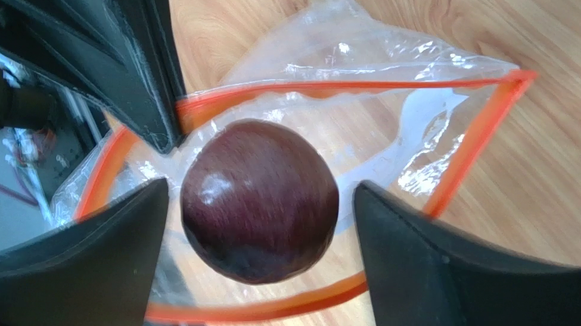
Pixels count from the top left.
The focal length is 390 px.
Give me the depth of the dark purple fruit seen at (258, 199). Answer in inches.
4.8
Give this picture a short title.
Dark Fruit at an Open Bag
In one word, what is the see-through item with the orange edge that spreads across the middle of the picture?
Bag
What's the camera's distance to the spot at pixel (567, 8)? Answer in inches.
11.0
Say the depth of the spot at pixel (146, 99). Answer in inches.
5.0
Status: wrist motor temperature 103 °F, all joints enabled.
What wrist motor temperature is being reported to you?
The wrist motor temperature is reported as 103 °F.
Taking 7 inches as the threshold, is the spot at pixel (220, 241) beyond it from the camera? Return a boolean.
False
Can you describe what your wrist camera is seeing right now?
A round, dark purple object that looks like a plum or similar fruit sits between my black gripper fingers. Around it is a clear plastic bag with an orange rim, held open over a light wood-grain surface. More black equipment is visible at the upper left.
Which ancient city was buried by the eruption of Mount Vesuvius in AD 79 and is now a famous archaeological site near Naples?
Pompeii was buried by the eruption of Mount Vesuvius in AD 79.
